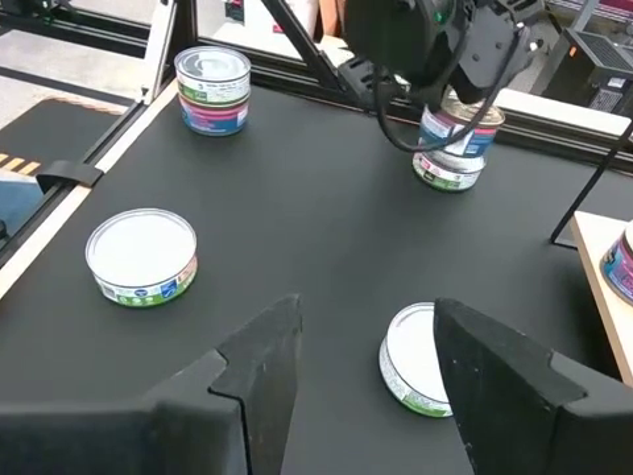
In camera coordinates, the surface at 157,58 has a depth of 559mm.
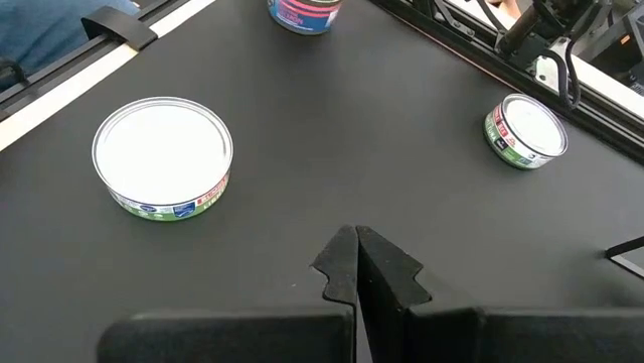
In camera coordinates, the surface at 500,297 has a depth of 278mm.
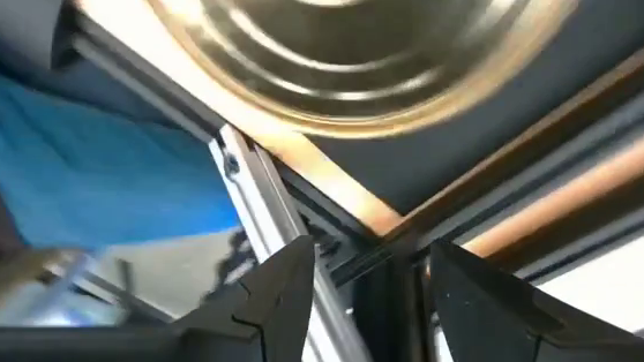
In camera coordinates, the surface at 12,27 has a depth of 168mm.
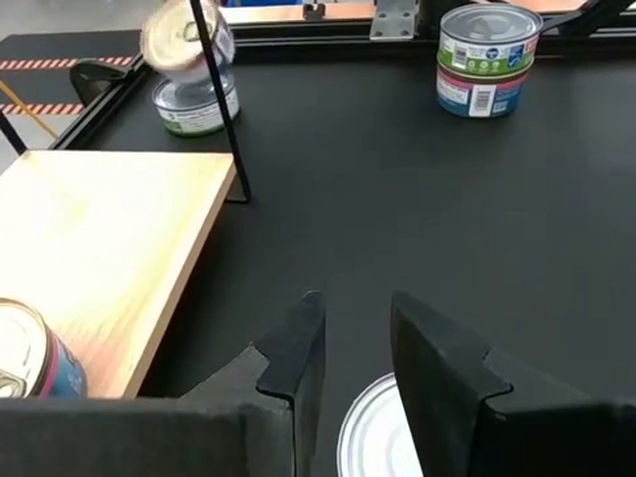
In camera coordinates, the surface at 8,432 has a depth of 35mm.
